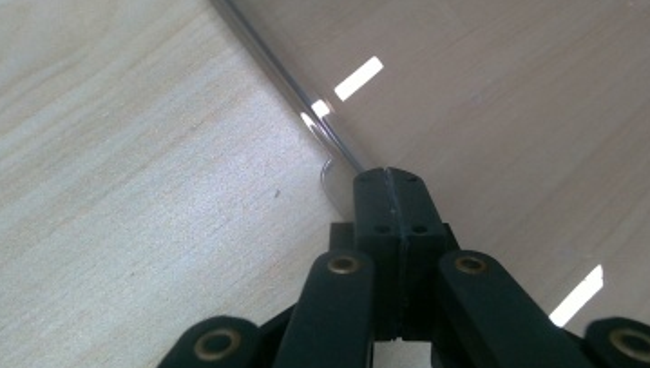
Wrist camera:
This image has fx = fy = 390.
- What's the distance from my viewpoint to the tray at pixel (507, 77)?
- 13.0 cm
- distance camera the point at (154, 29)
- 12.4 cm
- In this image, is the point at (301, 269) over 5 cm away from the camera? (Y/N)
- Y
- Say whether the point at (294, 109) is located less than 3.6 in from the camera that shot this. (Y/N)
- N
